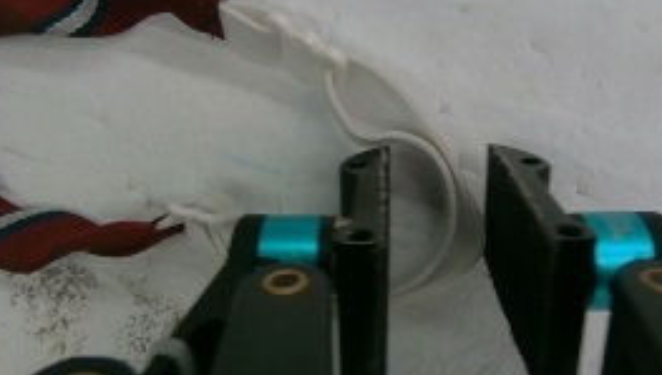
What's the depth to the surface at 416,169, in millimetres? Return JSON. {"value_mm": 110}
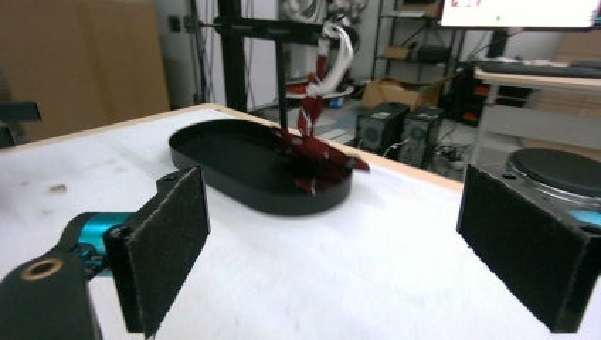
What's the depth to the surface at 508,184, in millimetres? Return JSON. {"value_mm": 80}
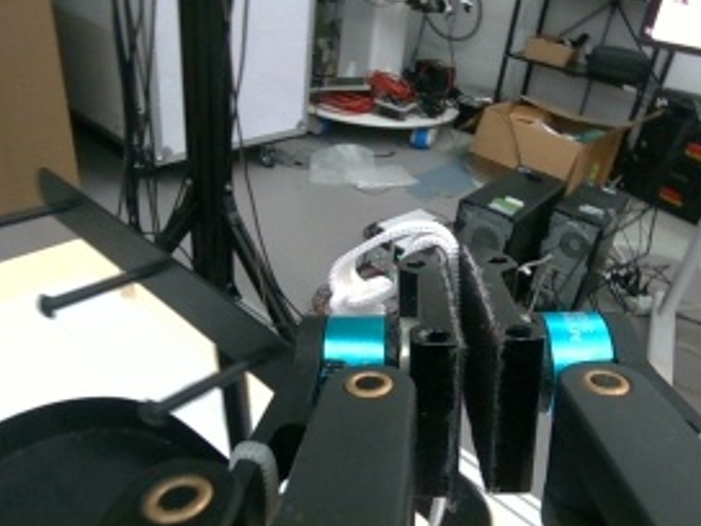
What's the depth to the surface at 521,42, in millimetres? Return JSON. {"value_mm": 2989}
